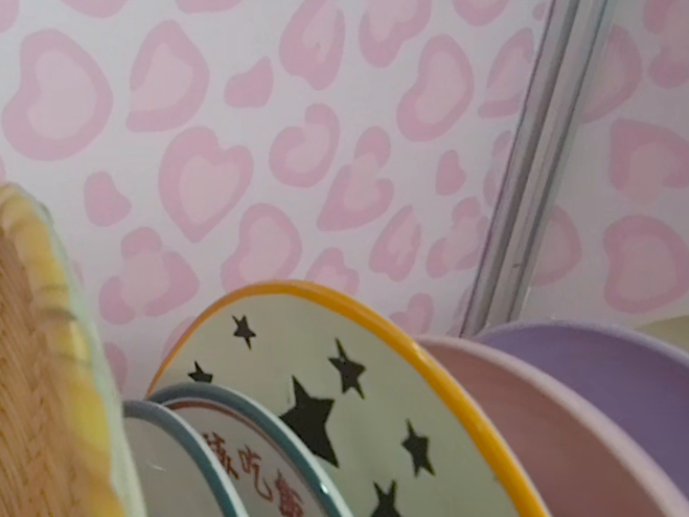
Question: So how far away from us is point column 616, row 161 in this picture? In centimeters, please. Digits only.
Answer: 64.4

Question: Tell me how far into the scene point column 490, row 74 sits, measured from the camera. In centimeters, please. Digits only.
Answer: 62.7

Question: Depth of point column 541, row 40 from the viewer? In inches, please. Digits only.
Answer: 25.4

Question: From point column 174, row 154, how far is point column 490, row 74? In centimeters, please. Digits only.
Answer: 27.6

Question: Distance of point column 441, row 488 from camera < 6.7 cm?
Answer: no

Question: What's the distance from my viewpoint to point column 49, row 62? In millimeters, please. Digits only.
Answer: 407

